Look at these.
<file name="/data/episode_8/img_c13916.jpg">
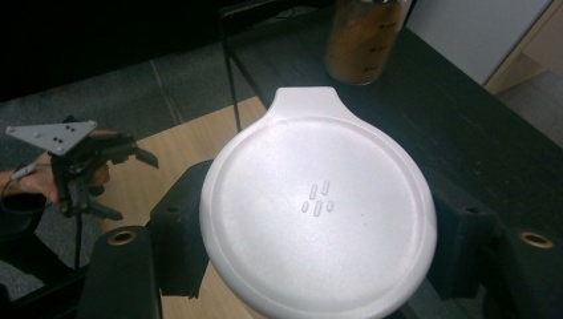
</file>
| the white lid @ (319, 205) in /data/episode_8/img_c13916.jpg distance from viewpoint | 7.8 centimeters. |
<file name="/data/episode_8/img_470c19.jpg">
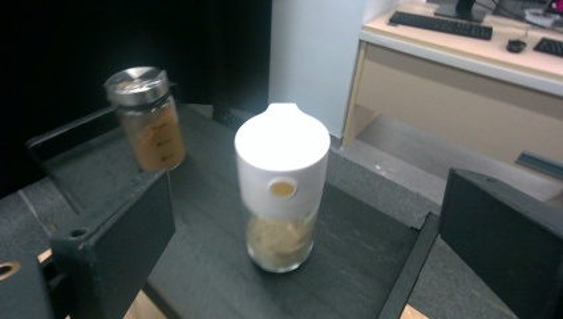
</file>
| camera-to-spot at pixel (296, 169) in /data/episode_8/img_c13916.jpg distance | 8.4 centimeters. |
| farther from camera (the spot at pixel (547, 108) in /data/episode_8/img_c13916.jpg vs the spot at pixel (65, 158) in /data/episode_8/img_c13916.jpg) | The spot at pixel (547, 108) in /data/episode_8/img_c13916.jpg. |
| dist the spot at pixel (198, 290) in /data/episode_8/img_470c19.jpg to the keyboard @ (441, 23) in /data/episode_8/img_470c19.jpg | 175.8 centimeters. |
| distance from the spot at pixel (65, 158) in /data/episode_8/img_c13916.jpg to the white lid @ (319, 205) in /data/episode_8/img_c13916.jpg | 55.7 centimeters. |
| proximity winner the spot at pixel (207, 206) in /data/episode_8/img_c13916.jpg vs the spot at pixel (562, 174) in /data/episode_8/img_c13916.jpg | The spot at pixel (207, 206) in /data/episode_8/img_c13916.jpg. |
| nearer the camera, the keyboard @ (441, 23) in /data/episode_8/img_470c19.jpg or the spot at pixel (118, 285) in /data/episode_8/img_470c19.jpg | The spot at pixel (118, 285) in /data/episode_8/img_470c19.jpg. |
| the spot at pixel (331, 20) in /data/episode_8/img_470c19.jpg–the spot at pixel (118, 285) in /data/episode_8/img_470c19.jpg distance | 178.8 centimeters. |
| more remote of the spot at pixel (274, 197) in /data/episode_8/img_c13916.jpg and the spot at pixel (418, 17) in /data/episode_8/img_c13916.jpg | The spot at pixel (418, 17) in /data/episode_8/img_c13916.jpg. |
